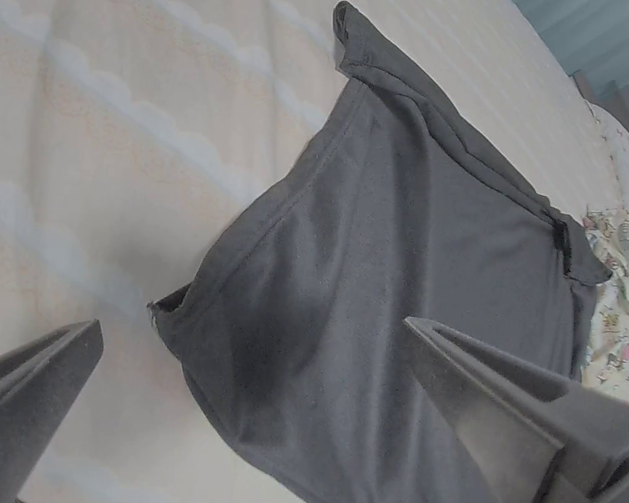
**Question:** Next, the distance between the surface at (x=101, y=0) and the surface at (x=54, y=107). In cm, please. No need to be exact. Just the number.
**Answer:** 8

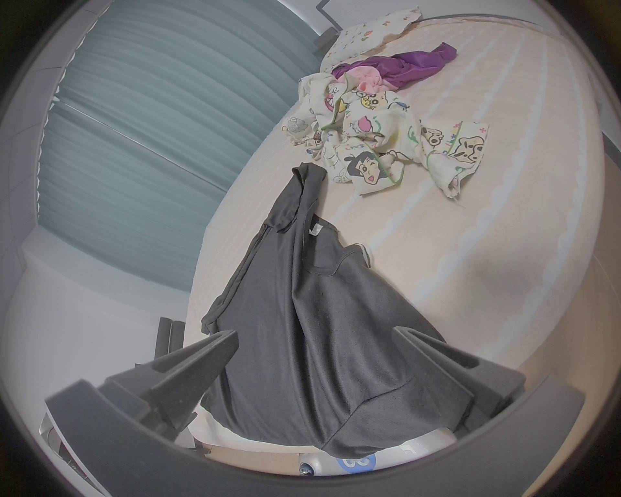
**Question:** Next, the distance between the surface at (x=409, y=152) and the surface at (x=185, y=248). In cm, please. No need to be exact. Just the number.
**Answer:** 224

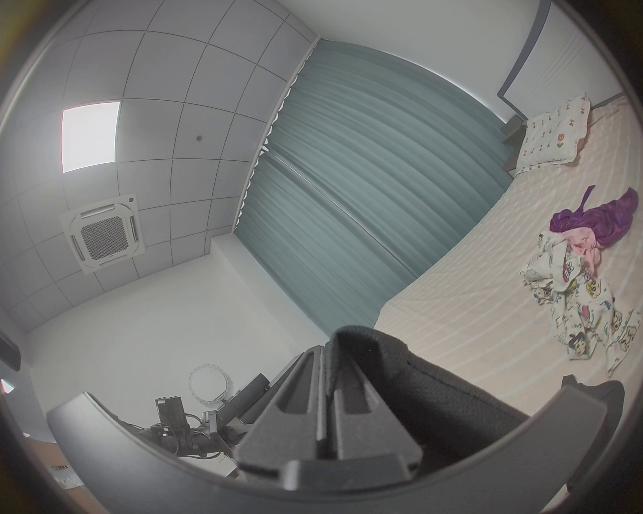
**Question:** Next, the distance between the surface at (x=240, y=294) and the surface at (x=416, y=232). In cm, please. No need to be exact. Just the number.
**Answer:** 263

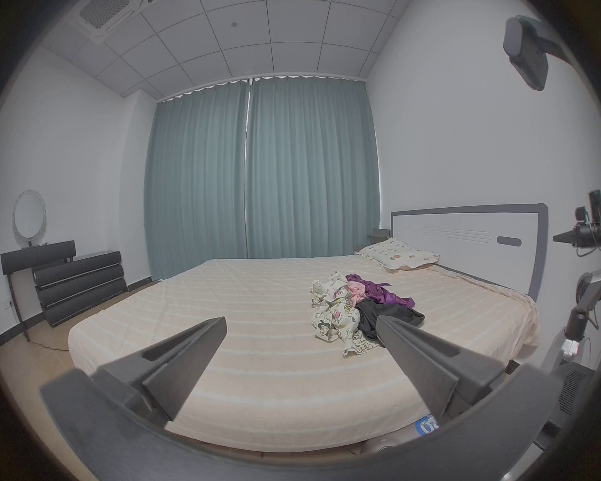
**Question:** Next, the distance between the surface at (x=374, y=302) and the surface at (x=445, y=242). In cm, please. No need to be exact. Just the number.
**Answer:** 85

